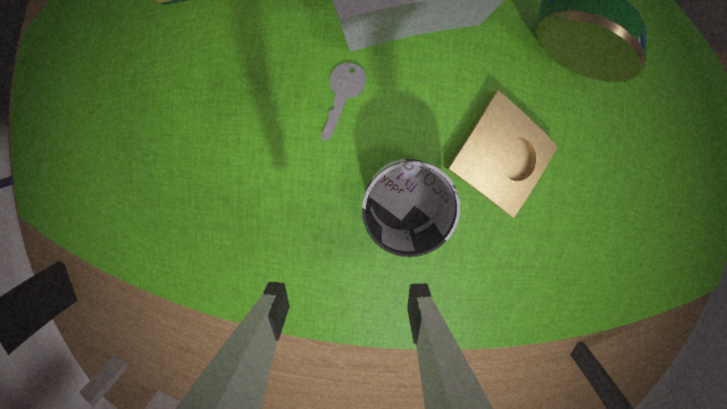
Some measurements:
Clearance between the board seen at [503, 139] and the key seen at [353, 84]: 7.6 cm
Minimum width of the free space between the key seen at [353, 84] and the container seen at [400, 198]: 4.0 cm
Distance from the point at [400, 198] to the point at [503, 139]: 8.5 cm
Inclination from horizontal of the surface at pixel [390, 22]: 90 deg
